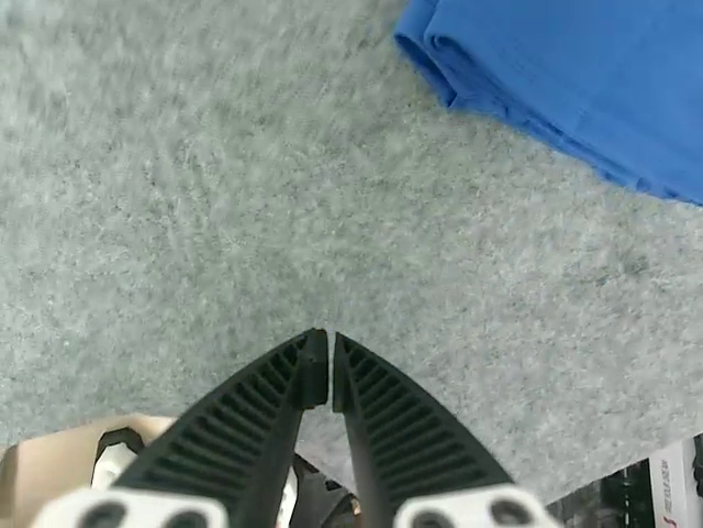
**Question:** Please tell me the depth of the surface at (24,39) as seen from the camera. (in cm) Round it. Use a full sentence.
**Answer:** The range from the camera to the surface at (24,39) is 21cm.

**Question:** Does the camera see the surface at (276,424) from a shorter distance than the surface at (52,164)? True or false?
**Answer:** true

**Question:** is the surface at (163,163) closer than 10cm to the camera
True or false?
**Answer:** false

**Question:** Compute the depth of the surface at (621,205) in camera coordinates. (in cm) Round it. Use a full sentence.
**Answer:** Seen from the camera, the surface at (621,205) lies at a depth of 25cm.

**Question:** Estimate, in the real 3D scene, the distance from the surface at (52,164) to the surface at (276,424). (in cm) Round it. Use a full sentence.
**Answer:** The Euclidean distance from the surface at (52,164) to the surface at (276,424) measures 19cm.

